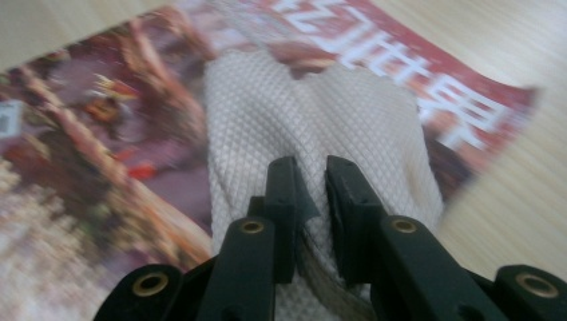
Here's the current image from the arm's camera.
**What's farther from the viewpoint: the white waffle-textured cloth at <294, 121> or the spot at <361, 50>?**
The spot at <361, 50> is the more distant one.

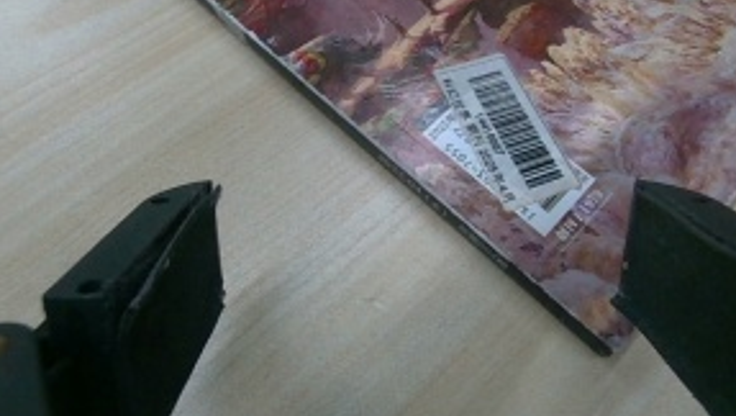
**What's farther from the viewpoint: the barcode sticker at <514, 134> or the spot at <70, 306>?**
The barcode sticker at <514, 134> is the more distant one.

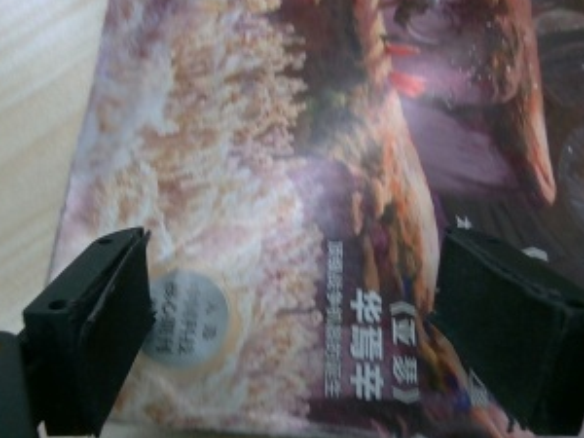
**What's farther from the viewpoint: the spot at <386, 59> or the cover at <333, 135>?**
The spot at <386, 59> is the more distant one.

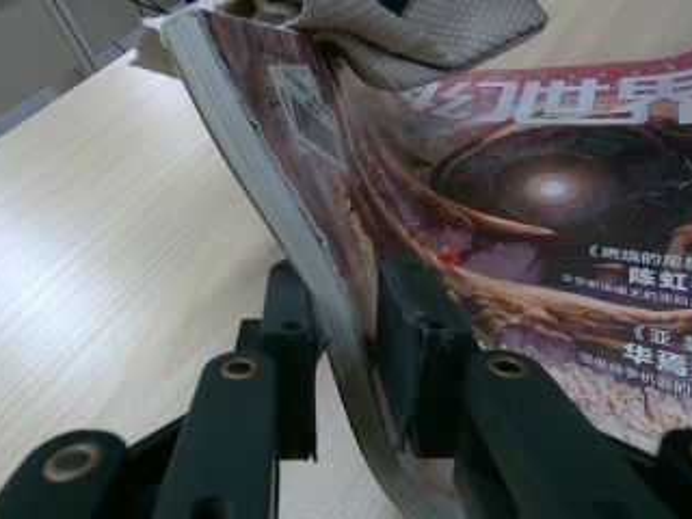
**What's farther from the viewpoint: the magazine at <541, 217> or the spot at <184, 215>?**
The spot at <184, 215> is the more distant one.

